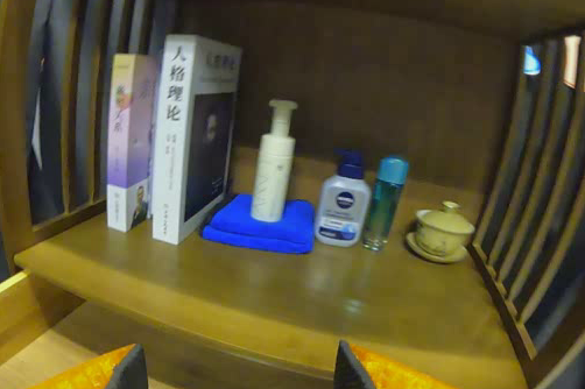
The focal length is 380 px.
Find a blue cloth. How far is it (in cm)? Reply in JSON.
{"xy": [283, 235], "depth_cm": 46.0}
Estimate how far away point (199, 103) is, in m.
0.422
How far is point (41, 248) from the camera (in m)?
0.393
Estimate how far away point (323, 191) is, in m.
0.481
